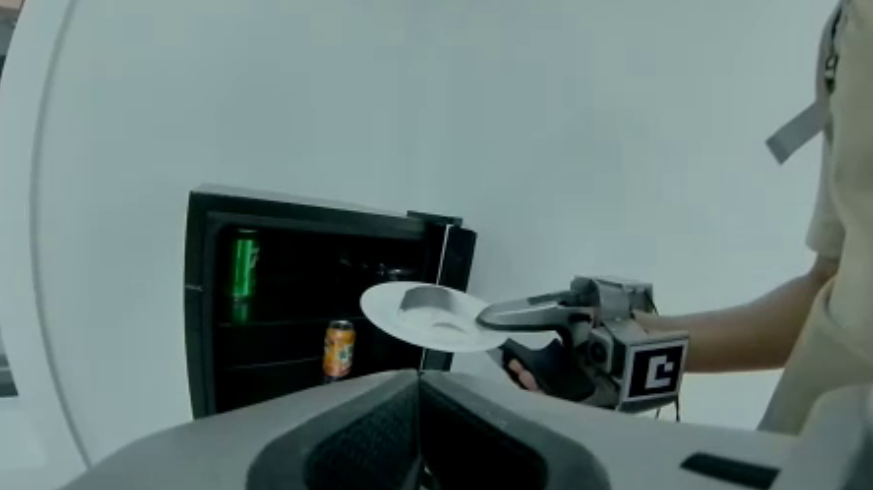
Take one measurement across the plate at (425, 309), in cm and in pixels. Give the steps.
Actual size ≈ 15.1 cm
Opposite edges: (359, 302), (512, 333)
Size in pixels = √((512 - 359)² + (333 - 302)²) = 156 px
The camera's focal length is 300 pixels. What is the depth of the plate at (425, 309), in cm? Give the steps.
Depth = focal length × actual size / size in pixels = 300 × 15.1 / 156 = 29.0 cm
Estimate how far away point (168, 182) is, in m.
0.483
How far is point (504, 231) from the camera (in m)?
0.784
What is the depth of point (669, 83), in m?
0.539
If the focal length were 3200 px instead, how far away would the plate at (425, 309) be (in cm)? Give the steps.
Depth = focal length × actual size / size in pixels = 3200 × 15.1 / 156 = 309.7 cm
